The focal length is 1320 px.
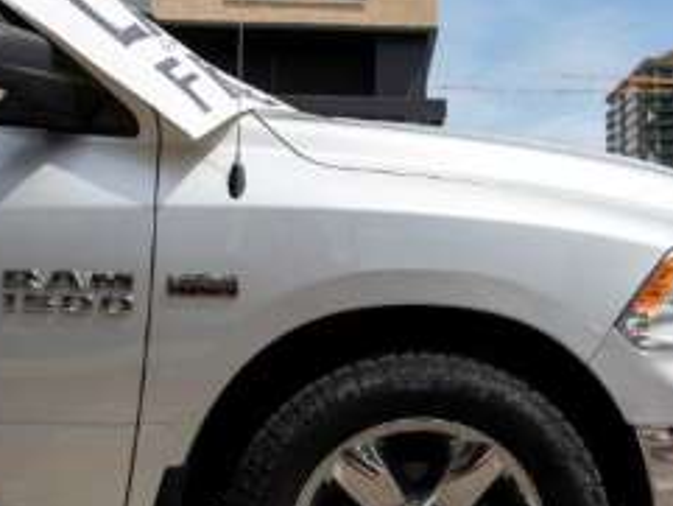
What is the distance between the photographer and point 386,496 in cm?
303

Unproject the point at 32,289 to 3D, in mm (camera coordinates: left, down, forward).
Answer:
(661, 80, 3092)

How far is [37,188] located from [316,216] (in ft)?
2.06

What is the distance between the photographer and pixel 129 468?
10.1 ft

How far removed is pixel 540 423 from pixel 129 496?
933 mm

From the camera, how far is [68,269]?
122 inches

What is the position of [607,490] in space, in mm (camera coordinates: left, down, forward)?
(-682, 601, 3286)

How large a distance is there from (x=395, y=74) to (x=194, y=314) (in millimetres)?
17923

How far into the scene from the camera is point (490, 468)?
2.99 metres

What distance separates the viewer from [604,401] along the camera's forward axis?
312 centimetres

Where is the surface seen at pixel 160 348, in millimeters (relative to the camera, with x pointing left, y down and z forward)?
(382, 212, 3066)

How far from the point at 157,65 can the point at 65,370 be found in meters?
0.73

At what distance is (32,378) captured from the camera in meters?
3.08

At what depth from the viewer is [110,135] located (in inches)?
126

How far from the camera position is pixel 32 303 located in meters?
3.09

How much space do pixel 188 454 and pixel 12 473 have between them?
38cm

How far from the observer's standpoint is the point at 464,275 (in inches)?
119
